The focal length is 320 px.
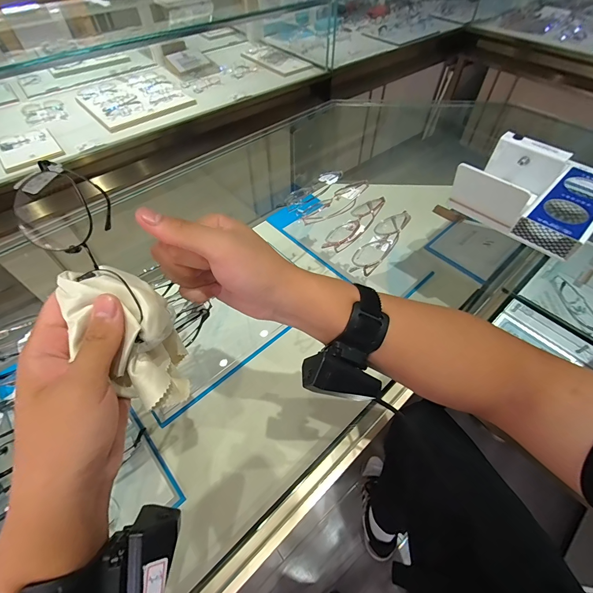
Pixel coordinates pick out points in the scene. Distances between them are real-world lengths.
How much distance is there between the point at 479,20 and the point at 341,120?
905 mm

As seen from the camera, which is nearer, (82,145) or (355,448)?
(355,448)

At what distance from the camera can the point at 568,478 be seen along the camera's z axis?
0.257 metres

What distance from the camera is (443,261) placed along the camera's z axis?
74.0 centimetres

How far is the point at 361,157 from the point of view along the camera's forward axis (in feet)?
6.817

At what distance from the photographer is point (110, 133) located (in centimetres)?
107.2

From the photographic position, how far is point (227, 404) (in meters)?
0.543

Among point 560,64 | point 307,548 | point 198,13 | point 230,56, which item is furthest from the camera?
point 560,64

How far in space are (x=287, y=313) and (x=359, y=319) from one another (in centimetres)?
6.2

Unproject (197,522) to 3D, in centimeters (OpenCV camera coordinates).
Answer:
(-13.9, 31.6, 44.2)

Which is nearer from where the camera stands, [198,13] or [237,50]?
[198,13]

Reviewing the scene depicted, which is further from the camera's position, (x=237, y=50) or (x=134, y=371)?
(x=237, y=50)

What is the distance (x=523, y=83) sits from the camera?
179.3cm

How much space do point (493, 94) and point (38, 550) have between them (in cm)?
261.2

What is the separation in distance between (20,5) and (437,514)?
2.416 meters

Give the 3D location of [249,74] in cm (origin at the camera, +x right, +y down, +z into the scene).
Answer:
(-20.1, -95.1, 135.7)

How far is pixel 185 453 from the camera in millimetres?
500

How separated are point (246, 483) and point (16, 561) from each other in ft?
1.115

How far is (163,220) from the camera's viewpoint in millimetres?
223

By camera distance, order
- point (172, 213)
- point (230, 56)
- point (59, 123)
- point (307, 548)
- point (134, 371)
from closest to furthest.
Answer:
point (134, 371) < point (172, 213) < point (307, 548) < point (59, 123) < point (230, 56)

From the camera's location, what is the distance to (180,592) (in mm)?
402

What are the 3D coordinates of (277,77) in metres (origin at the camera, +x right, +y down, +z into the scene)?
(-0.082, -0.937, 1.355)

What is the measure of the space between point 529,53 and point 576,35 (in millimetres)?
202
